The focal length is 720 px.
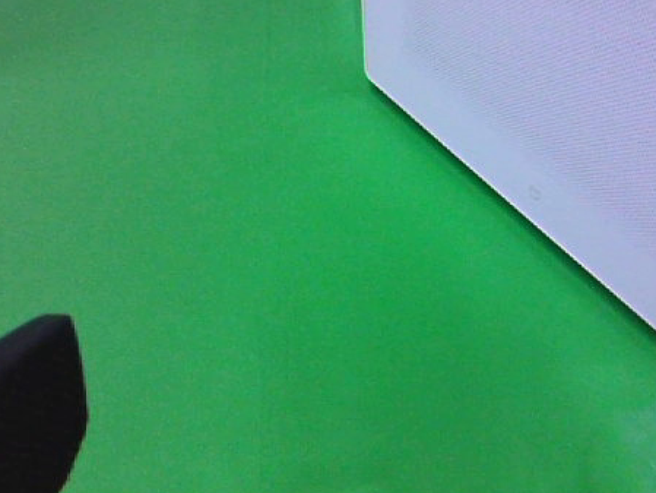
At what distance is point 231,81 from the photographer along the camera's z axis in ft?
1.899

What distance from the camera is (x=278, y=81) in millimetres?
573

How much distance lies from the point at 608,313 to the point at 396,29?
230 millimetres

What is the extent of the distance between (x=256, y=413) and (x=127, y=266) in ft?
0.450

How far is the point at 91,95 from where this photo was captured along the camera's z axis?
58.3 cm

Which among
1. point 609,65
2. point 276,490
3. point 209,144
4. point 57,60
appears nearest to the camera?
point 609,65

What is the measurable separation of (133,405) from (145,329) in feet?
0.155

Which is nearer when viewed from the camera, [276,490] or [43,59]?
[276,490]

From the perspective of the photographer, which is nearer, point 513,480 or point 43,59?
point 513,480

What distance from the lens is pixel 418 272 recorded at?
1.466ft

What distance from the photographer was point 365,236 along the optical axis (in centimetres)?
46.9

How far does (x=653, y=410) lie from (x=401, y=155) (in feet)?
0.757

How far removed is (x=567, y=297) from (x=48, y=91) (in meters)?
0.432

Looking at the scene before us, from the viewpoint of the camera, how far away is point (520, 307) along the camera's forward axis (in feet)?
1.392

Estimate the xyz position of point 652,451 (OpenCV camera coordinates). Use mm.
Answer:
(163, 102, 367)

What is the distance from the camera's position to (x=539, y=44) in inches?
14.34

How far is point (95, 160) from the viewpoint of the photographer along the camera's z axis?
0.538 m

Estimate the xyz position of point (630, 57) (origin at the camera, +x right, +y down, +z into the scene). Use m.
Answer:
(0.138, -0.086, 0.317)

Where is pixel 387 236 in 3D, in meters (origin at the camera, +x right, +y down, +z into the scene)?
(0.039, -0.007, 0.467)

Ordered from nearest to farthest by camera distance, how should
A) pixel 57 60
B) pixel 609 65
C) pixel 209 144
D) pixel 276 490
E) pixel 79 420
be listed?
pixel 79 420
pixel 609 65
pixel 276 490
pixel 209 144
pixel 57 60

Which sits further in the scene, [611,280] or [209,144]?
[209,144]

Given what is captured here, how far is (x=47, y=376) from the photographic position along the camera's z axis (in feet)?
0.370

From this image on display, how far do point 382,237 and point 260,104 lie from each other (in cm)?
16.4
